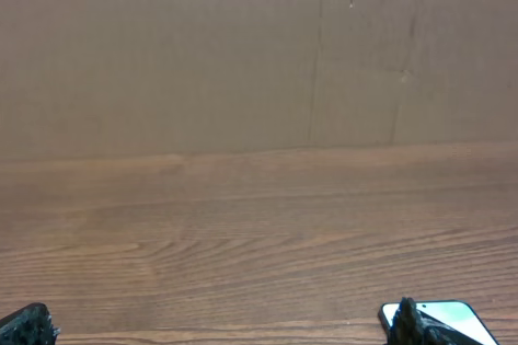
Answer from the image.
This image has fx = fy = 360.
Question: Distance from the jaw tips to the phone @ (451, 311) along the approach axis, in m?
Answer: ~0.151 metres

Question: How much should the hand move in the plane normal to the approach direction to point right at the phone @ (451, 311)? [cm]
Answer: 18.6 centimetres right, 14.0 centimetres down

